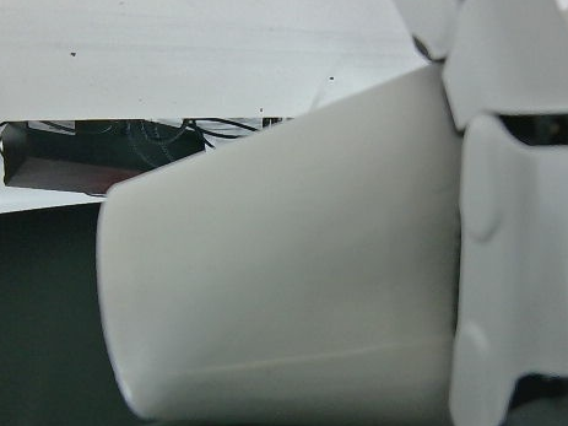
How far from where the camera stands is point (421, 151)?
9.8 cm

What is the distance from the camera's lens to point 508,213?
76 millimetres

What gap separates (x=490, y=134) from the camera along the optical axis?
3.08 inches

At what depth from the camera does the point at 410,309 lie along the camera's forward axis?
3.73 inches

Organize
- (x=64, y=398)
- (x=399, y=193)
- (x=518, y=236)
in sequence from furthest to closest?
(x=64, y=398) > (x=399, y=193) > (x=518, y=236)

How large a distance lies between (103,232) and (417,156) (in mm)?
64

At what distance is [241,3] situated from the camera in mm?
423

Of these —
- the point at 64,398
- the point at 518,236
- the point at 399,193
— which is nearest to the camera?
the point at 518,236

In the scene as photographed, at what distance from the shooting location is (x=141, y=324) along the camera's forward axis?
107mm

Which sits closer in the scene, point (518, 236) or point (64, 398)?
point (518, 236)

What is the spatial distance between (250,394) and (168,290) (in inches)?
0.96

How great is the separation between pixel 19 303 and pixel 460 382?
2.054 ft

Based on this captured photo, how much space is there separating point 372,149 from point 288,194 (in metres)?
0.017

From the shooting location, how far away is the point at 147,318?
107 mm

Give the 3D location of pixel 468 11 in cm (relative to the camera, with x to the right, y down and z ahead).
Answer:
(3.0, -3.2, 9.2)

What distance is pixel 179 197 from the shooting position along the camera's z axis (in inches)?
4.46

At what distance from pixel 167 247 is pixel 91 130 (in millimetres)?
569

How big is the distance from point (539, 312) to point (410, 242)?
2.6 cm

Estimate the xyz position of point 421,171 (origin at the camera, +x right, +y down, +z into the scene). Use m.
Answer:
(0.023, -0.007, 0.097)

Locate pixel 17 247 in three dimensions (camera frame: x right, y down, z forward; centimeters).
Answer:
(-29.9, 3.9, 65.0)

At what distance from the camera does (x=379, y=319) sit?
95 millimetres

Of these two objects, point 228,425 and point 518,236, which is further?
point 228,425
